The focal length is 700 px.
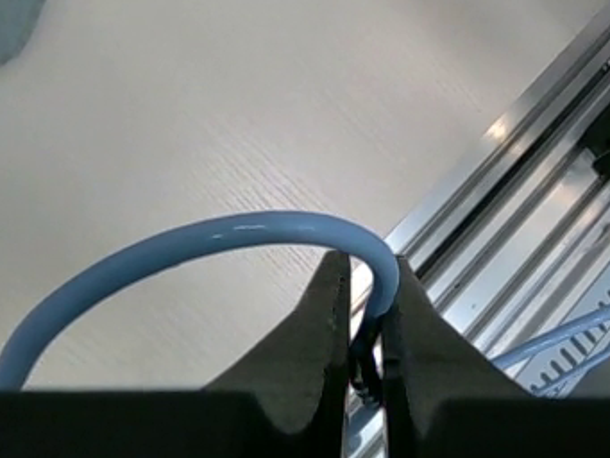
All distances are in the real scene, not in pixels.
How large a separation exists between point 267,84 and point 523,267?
0.697ft

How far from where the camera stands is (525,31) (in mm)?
471

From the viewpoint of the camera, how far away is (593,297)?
1.581 ft

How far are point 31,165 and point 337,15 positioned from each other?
20.5 cm

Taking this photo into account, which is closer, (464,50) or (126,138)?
(126,138)

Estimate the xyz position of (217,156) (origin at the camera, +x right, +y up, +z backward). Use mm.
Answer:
(-52, 44, -431)

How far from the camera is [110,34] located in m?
0.417

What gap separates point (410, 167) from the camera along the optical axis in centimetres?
45.6

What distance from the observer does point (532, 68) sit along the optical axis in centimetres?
47.3

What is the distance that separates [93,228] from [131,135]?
0.058 meters

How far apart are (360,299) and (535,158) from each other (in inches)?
15.95

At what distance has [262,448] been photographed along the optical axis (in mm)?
39

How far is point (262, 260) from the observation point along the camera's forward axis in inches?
17.21

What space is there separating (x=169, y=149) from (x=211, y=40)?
0.236 ft

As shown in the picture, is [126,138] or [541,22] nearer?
[126,138]

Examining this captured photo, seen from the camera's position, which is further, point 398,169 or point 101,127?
point 398,169

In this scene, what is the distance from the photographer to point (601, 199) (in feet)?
1.587

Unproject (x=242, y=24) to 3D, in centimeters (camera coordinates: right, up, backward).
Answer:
(-3.9, 12.7, -43.2)

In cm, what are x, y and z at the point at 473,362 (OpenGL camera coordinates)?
(2.1, -1.7, -8.6)

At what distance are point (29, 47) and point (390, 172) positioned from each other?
22.8cm

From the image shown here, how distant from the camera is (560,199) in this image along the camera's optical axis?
18.79 inches
